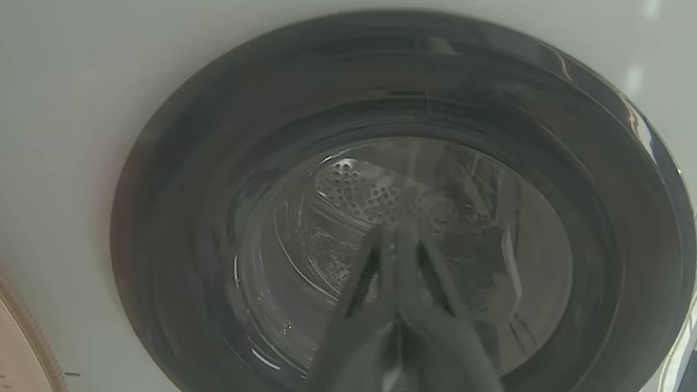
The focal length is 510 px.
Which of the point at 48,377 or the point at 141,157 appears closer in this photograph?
the point at 141,157

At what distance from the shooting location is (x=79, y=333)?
0.583 metres

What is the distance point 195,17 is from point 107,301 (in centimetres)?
32.1

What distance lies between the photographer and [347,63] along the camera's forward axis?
0.345m

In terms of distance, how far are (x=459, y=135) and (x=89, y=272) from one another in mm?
386

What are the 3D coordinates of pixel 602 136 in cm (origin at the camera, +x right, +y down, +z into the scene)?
(17.7, -4.2, 34.1)

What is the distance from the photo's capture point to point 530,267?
451mm

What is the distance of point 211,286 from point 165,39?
0.210m

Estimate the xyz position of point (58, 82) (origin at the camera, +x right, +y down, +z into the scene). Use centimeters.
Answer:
(-22.5, -8.9, 42.1)

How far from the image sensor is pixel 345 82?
35.5 cm

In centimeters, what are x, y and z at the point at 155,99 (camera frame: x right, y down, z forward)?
(-14.7, -7.4, 41.0)

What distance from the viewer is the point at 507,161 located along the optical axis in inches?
15.02

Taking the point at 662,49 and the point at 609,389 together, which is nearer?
the point at 662,49

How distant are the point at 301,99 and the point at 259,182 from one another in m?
0.090

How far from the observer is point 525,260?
451mm

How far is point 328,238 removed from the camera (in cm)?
48.5

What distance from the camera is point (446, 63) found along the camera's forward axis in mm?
335

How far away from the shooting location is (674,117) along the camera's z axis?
366 millimetres

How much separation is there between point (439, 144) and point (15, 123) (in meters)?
0.350

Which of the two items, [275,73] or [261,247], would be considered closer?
[275,73]

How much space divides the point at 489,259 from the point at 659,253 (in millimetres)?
148
